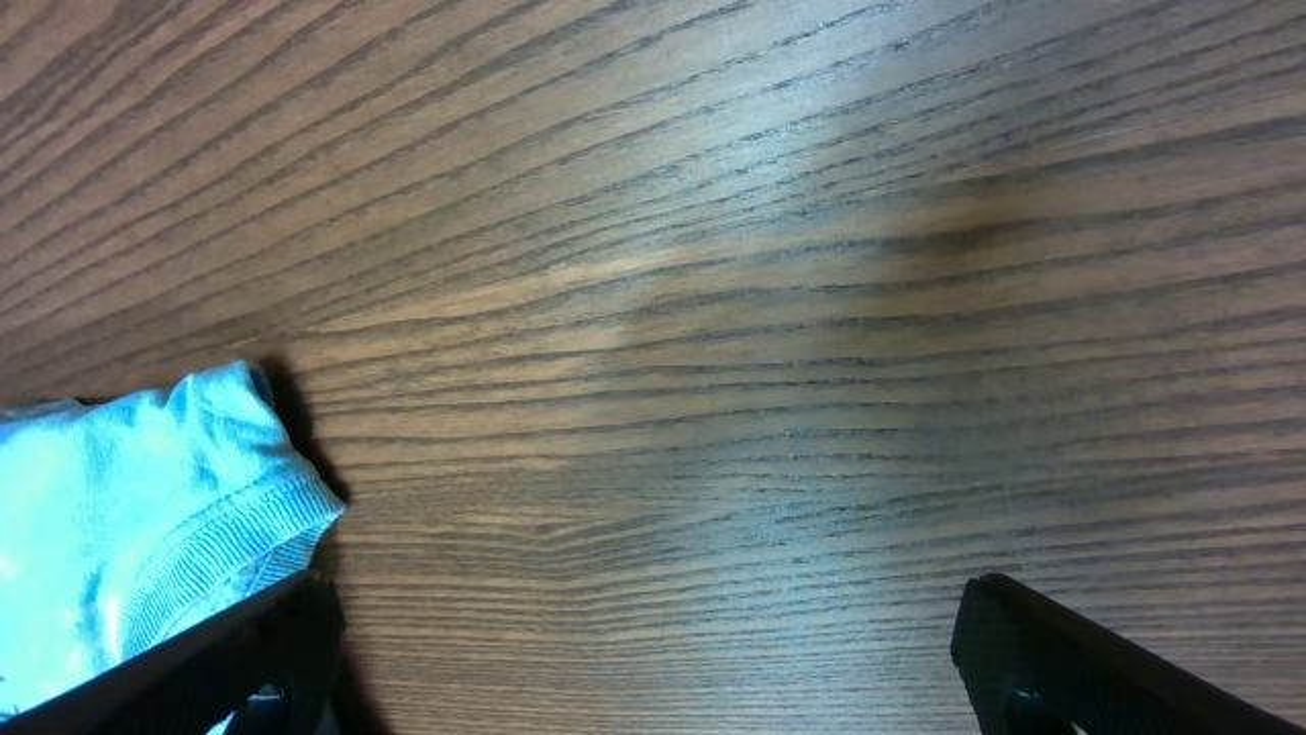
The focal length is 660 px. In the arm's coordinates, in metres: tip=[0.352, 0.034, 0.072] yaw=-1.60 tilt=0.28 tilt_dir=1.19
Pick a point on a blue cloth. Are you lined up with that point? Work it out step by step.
Blue cloth: at (170, 509)
Where the gripper would land: (733, 402)
Error right in the picture ≈ -0.162 m
Error up in the picture ≈ -0.042 m
Picture right, in the arm's axes = (cos(yaw), sin(yaw)) = (cos(-1.60), sin(-1.60)) = (-0.029, -1.000)
Picture up, in the arm's axes = (-sin(yaw), cos(yaw)) = (1.000, -0.029)
Move = error right · picture right + error up · picture up = -0.162 · (-0.029, -1.000) + (-0.042) · (1.000, -0.029) = (-0.037, 0.163) m
Goal = tip + move = (0.352, 0.034) + (-0.037, 0.163) = (0.315, 0.197) m
Length of the move = √((-0.037)² + 0.163²) = 0.167 m
Lined up (within 0.02 m)? 0.167 ≥ 0.02, so no
